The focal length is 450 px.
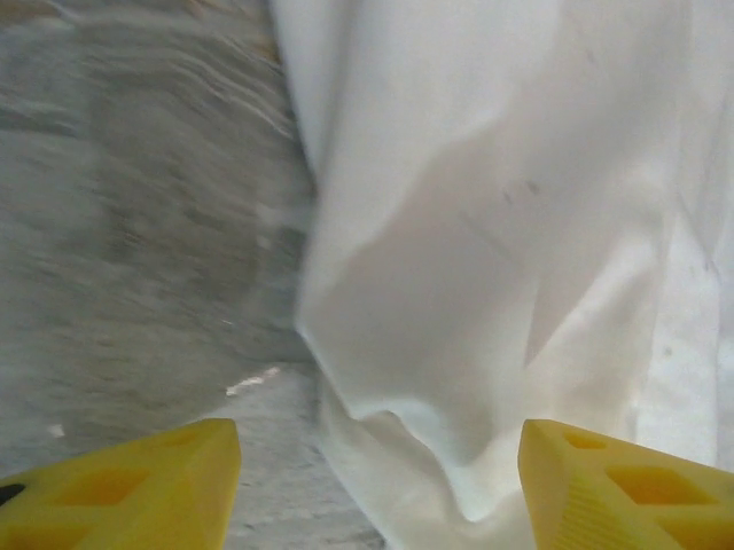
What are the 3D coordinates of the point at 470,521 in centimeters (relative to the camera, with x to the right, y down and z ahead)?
(2.9, 7.2, 13.1)

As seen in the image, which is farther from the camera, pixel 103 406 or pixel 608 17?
pixel 608 17

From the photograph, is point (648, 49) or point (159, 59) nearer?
point (159, 59)

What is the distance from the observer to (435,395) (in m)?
0.114

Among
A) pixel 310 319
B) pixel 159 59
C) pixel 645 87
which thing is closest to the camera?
pixel 159 59

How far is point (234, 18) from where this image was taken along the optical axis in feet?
0.275

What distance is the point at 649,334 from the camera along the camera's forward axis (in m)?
0.149

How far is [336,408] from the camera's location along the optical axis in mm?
111

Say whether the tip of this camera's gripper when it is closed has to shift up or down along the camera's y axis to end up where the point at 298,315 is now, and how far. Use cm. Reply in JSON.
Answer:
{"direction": "up", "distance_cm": 2.6}

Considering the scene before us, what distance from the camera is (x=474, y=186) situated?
0.109 meters

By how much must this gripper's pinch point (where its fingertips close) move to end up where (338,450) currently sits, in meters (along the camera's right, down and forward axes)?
(-0.010, 0.010, 0.022)

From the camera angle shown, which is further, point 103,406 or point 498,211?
point 498,211

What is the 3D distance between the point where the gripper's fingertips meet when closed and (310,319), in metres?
0.031

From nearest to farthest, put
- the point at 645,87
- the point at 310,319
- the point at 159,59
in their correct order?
the point at 159,59 < the point at 310,319 < the point at 645,87

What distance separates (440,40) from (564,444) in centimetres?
8.3

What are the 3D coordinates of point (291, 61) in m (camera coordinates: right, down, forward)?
(-0.016, -0.042, 0.088)

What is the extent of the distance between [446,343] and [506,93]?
0.063 m

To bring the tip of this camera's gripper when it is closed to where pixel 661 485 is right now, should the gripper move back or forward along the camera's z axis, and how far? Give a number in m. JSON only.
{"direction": "back", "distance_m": 0.023}

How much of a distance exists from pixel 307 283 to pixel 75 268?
0.045 m

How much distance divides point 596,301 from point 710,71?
3.14 inches

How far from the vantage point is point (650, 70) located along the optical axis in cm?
12.4

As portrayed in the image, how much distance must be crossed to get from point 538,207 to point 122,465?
109 mm

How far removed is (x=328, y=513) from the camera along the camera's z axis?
12.5cm

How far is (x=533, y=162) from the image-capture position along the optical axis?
0.380 feet

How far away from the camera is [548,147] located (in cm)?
11.7

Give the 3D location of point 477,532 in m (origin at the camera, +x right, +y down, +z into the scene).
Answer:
(0.031, 0.077, 0.133)

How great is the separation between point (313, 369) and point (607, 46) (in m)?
0.113
